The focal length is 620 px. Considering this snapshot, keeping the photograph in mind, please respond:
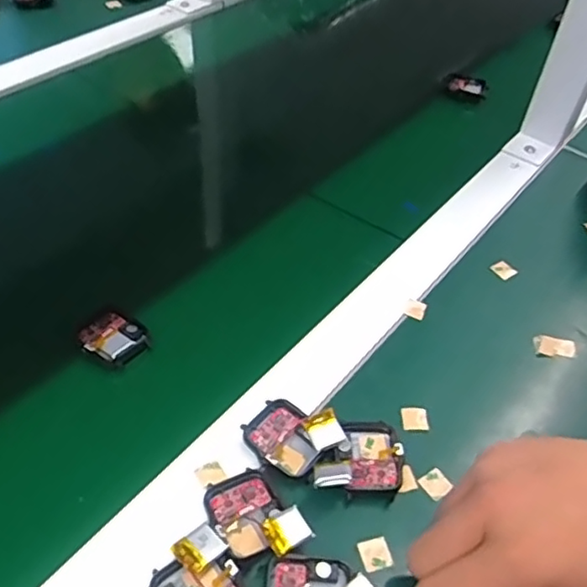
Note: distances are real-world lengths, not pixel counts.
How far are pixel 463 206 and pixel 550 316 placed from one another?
0.174 metres

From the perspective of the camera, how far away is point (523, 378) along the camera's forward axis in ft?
1.353

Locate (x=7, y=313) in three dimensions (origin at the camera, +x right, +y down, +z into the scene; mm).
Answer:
(-465, 34, 1016)

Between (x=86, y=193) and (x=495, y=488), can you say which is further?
(x=86, y=193)

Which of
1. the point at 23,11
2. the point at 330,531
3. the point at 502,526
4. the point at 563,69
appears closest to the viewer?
the point at 502,526

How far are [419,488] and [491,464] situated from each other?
0.070m

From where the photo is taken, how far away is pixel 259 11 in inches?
39.82

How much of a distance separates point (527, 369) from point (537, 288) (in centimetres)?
8.3

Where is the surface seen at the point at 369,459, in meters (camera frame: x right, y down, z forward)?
(0.043, 0.094, 0.345)

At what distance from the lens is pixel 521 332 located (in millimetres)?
433

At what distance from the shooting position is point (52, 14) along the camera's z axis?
2.465ft

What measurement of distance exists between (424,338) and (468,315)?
0.121 ft

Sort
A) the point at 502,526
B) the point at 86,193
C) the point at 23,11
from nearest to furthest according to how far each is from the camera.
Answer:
the point at 502,526
the point at 23,11
the point at 86,193

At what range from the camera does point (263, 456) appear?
0.336 metres

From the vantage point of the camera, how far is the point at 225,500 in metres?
0.319

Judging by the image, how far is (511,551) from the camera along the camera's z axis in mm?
252

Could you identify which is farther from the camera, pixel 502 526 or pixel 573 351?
pixel 573 351

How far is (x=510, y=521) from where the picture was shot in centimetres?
25.8

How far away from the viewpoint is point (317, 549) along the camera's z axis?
0.308 meters

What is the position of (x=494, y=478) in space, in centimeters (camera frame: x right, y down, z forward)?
(9.0, 8.3, 27.4)

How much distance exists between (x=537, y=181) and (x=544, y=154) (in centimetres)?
4.5

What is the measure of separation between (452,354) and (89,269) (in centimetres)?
78.4

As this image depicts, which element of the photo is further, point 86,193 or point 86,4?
point 86,193
